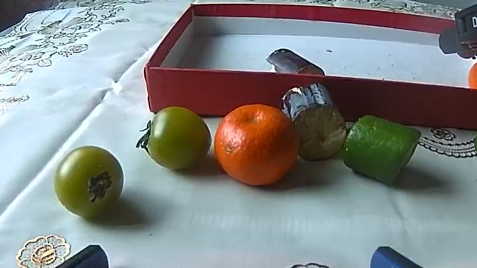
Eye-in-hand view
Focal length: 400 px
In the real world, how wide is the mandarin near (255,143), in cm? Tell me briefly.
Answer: Just about 4.3 cm.
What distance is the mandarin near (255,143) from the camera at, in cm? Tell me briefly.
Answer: The mandarin near (255,143) sits about 19.6 cm away.
